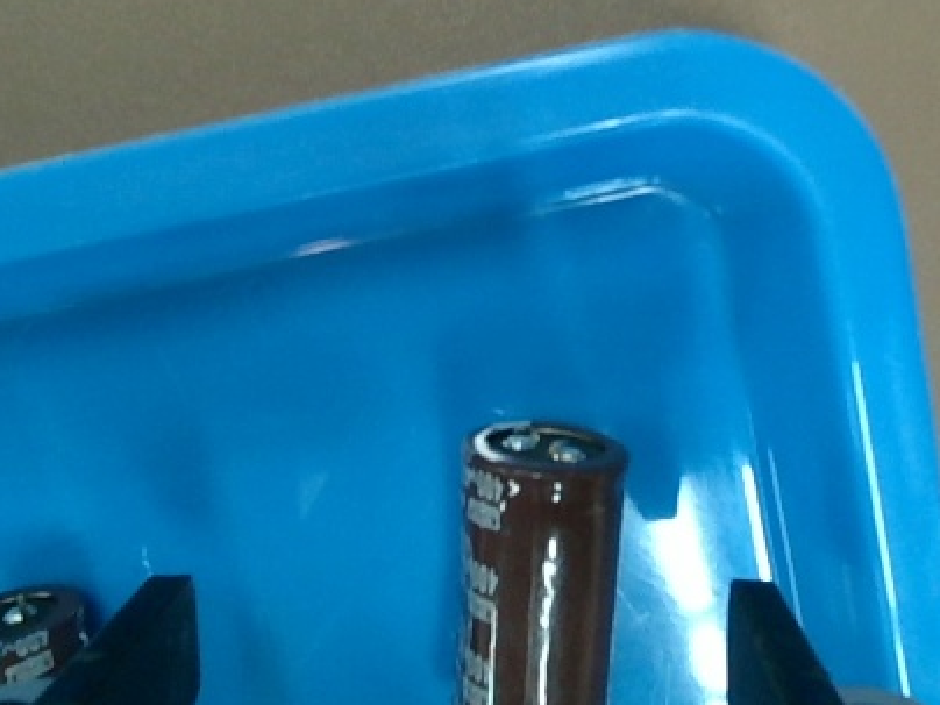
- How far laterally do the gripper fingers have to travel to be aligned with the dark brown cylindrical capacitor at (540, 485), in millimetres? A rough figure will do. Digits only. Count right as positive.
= 14
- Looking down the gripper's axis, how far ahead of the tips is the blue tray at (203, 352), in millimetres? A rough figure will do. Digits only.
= 14
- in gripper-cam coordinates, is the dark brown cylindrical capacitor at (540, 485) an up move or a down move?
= up
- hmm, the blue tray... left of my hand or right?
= left
